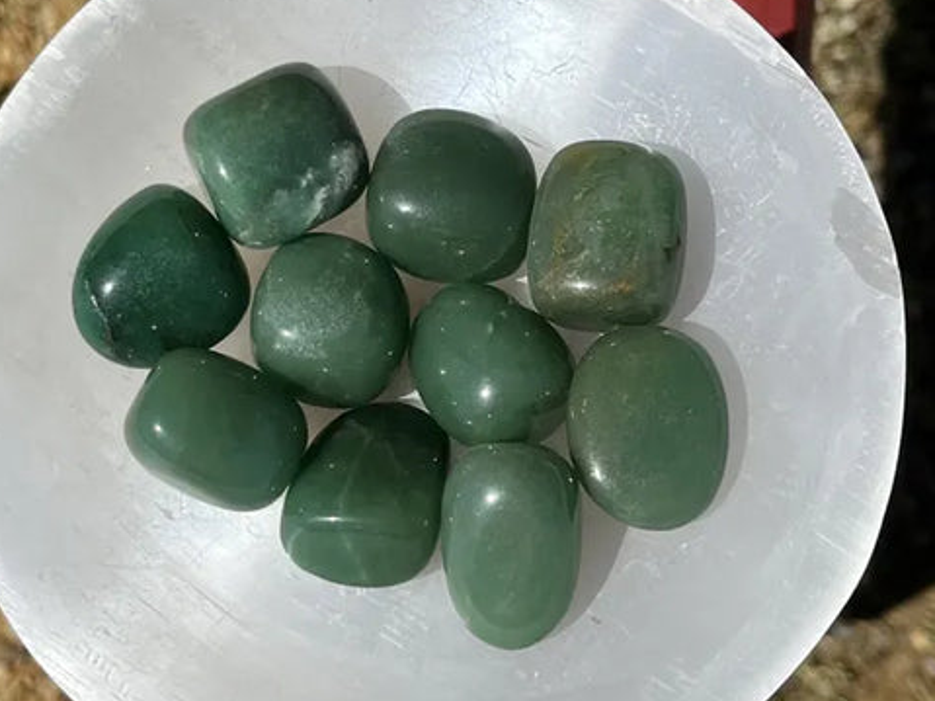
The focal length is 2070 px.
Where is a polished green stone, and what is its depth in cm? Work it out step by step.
Pixel: (512, 541)
Edge pixels: (510, 442), (512, 647)
Apparent span = sqrt((512 - 510)^2 + (647 - 442)^2) = 205 px
Actual span: about 2.8 cm
Depth = focal length * actual span / apparent span = 2070 * 2.8 / 205 = 28.3 cm
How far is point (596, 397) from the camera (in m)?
0.283
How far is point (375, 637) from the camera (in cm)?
29.9
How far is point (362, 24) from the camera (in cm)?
30.9
